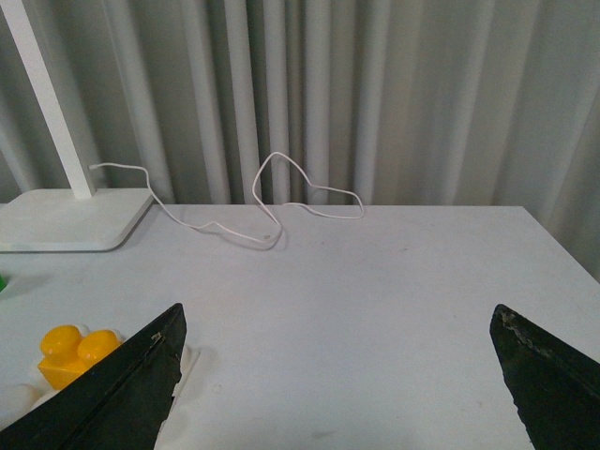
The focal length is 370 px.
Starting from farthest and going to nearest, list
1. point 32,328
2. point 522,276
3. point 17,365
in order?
point 522,276 → point 32,328 → point 17,365

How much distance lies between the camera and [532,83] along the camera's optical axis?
533 millimetres

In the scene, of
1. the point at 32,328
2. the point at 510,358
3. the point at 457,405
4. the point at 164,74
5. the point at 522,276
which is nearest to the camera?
the point at 510,358

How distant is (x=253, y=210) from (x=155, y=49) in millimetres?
272

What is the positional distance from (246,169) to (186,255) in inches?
7.03

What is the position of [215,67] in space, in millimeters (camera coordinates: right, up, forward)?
(-124, 236, 542)

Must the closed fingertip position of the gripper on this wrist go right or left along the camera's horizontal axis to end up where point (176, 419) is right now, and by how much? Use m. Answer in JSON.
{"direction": "left", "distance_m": 0.104}

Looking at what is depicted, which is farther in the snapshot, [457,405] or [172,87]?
[172,87]

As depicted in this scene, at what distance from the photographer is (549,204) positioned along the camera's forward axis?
0.571 metres

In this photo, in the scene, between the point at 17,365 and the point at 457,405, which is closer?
the point at 457,405

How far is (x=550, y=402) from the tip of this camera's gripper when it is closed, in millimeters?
52

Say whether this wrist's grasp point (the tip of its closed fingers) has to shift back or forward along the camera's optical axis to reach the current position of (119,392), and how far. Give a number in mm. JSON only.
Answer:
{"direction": "back", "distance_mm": 31}

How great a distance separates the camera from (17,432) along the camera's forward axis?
0.059m

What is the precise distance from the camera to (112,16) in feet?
1.629

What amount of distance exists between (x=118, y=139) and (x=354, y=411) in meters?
0.552

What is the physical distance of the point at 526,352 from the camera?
0.085 metres

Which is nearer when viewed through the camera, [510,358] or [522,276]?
[510,358]

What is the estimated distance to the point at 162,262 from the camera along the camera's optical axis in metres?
0.468

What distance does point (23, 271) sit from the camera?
17.97 inches

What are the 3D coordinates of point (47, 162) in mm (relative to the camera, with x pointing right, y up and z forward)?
(-431, 114, 630)

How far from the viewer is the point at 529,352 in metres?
0.084

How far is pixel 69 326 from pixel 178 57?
40.9 centimetres

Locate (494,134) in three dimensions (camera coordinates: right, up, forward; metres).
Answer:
(0.298, 0.146, 0.570)

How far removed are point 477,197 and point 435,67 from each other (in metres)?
0.225

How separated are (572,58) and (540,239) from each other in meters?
0.244

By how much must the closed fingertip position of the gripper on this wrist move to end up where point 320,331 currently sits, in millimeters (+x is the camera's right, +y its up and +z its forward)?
(11, -77, 265)

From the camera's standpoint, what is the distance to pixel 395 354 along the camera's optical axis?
339 mm
